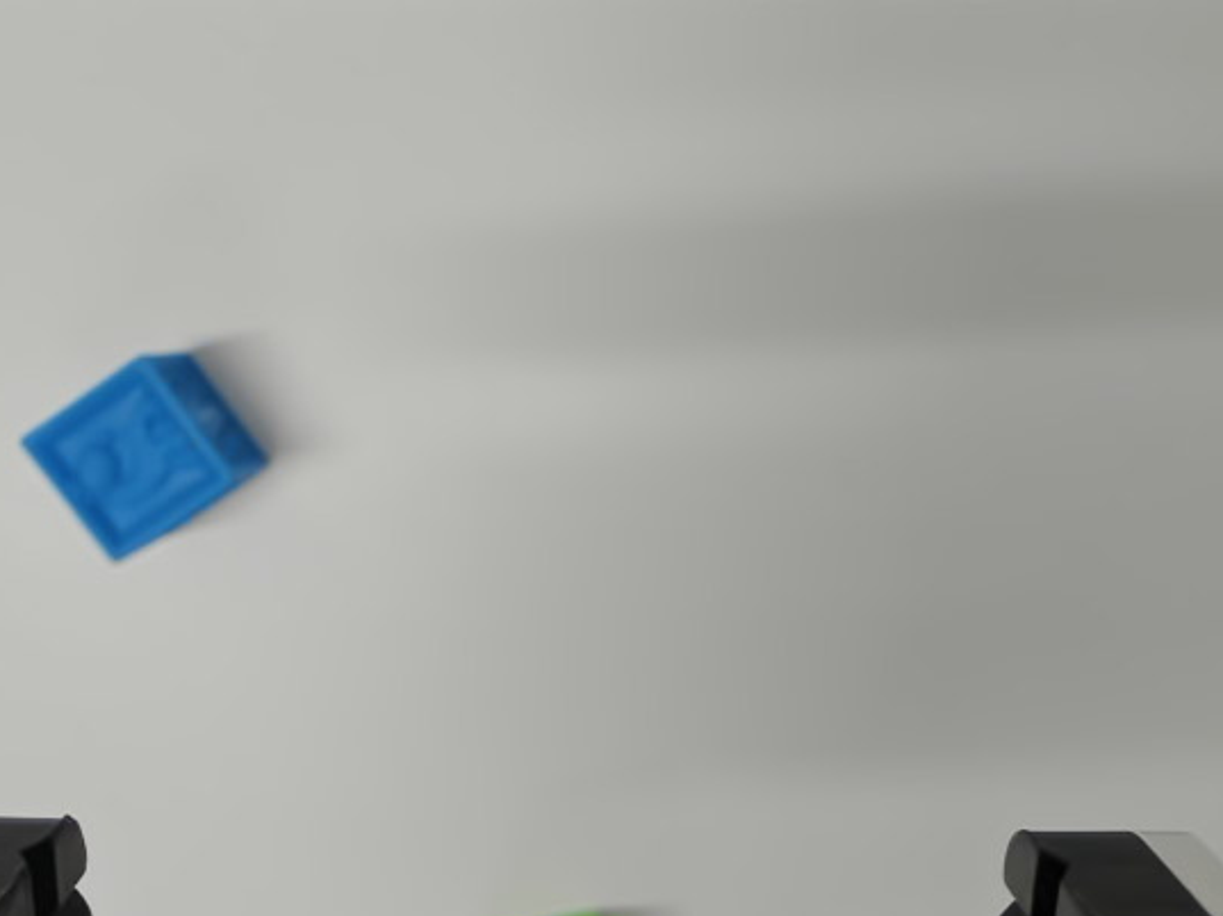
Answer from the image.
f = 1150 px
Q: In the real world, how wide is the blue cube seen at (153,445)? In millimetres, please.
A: 67 mm
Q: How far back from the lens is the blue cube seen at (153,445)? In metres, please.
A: 0.410 m
